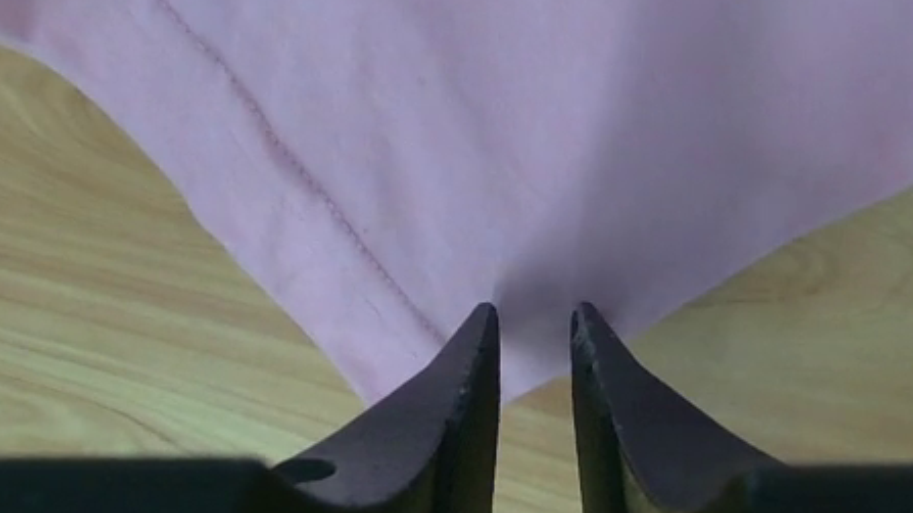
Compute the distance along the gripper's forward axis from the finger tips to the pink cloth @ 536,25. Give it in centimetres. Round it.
approximately 3cm
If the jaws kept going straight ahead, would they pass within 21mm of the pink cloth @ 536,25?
no
